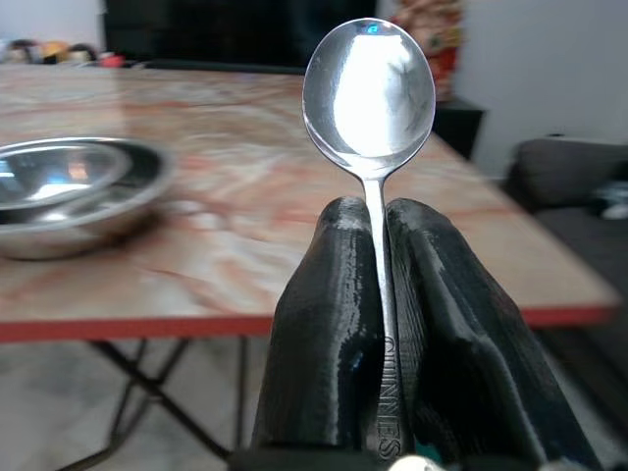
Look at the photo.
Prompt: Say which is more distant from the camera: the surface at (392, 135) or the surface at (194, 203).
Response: Probably the surface at (194, 203).

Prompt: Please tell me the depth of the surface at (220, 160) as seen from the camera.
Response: About 17.7 inches from the camera.

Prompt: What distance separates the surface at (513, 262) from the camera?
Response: Close to 12.3 inches.

